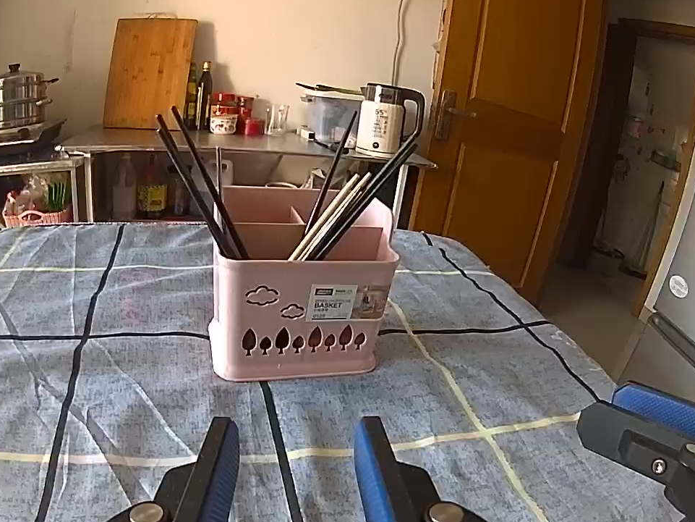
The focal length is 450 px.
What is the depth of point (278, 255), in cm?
36.9
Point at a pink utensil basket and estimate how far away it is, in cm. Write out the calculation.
Position in the image: (283, 318)
Endpoints: (213, 281), (388, 293)
Size in the image = sqrt((388 - 213)^2 + (293 - 281)^2) = 175 px
Real size ≈ 14.4 cm
Distance = focal length * real size / size in the image = 450 * 14.4 / 175 = 37.0 cm
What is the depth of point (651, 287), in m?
2.220
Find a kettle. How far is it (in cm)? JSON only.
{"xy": [383, 109], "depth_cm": 126.7}
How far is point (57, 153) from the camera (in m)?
1.146
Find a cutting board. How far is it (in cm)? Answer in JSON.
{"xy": [150, 47], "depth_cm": 135.2}
